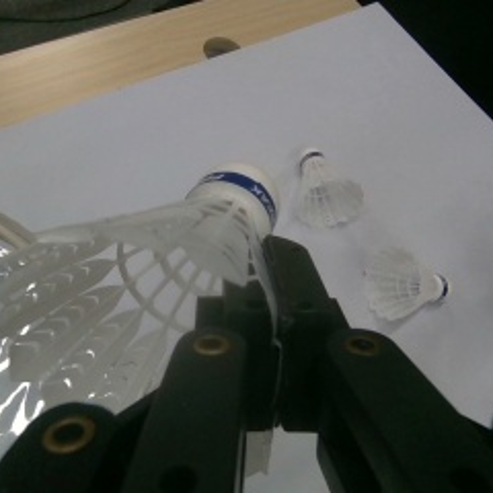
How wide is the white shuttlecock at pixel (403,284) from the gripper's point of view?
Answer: About 5.9 centimetres
